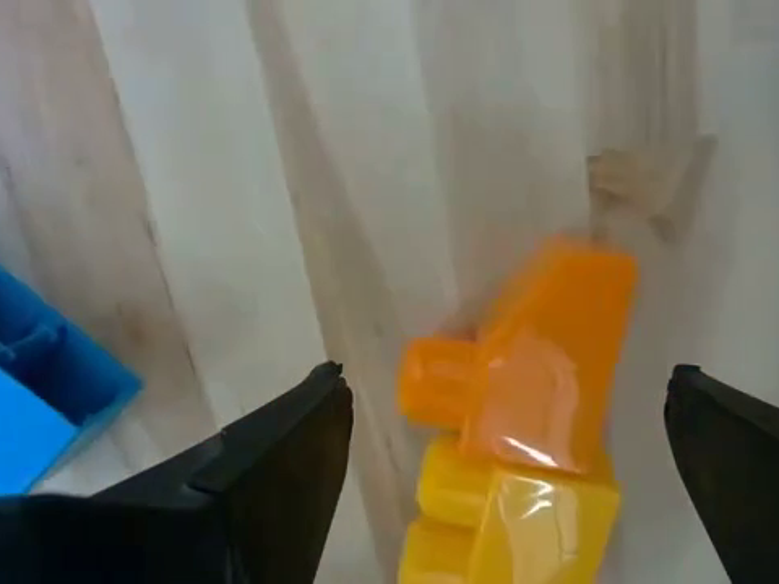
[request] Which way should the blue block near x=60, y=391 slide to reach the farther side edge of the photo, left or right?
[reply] right
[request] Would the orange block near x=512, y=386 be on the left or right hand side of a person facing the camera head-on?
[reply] left
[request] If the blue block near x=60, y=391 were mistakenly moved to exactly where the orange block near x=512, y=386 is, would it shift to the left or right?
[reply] right
